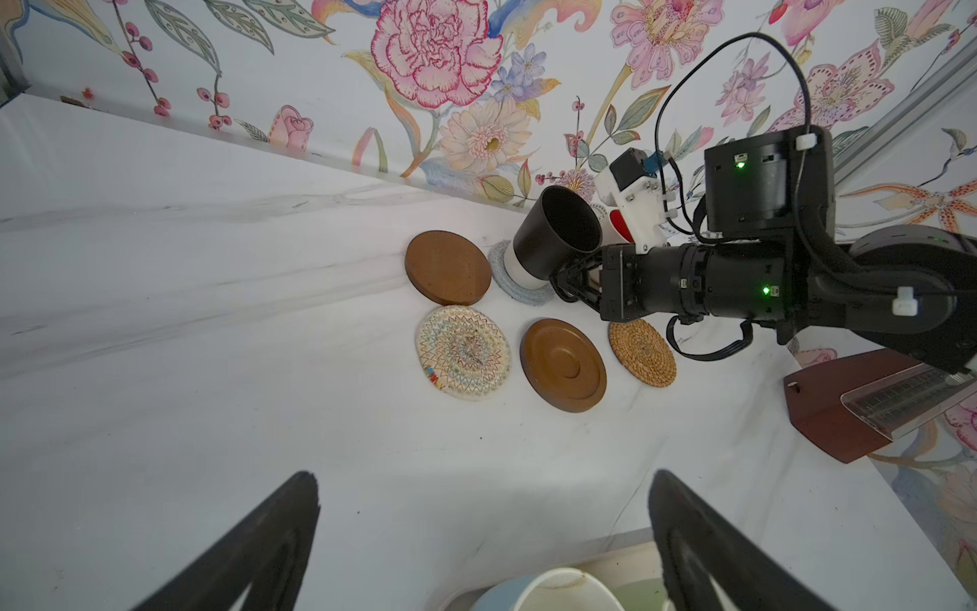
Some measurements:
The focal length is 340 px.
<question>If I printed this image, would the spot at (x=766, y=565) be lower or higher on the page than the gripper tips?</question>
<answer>lower</answer>
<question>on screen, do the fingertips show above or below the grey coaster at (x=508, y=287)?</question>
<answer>below</answer>
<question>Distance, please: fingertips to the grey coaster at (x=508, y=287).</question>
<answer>approximately 350 millimetres</answer>
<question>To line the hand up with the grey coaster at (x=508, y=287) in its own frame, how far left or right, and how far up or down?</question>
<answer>32 millimetres to the right / 100 millimetres down</answer>
